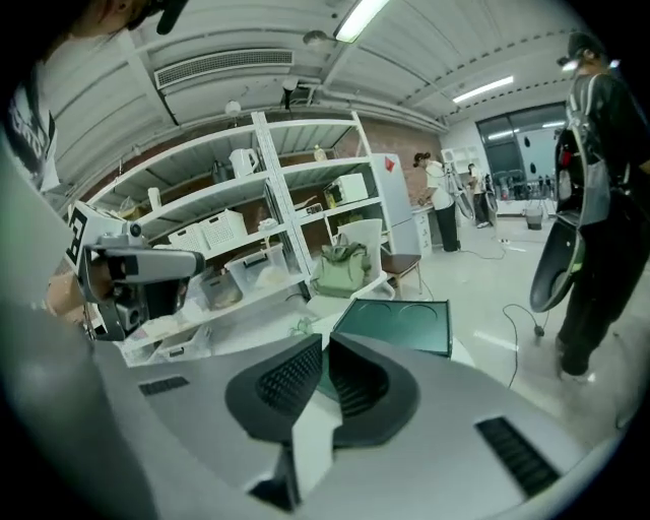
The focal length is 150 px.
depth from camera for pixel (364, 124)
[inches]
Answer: The depth is 79.6 inches.
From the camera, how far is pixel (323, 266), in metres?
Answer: That's 1.198 metres.
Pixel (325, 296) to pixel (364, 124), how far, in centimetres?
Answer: Around 271.1 centimetres, point to point.
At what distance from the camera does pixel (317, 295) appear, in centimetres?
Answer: Roughly 117.4 centimetres from the viewpoint.
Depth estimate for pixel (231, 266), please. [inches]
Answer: I'd estimate 36.5 inches.
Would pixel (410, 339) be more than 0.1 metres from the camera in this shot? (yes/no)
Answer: yes
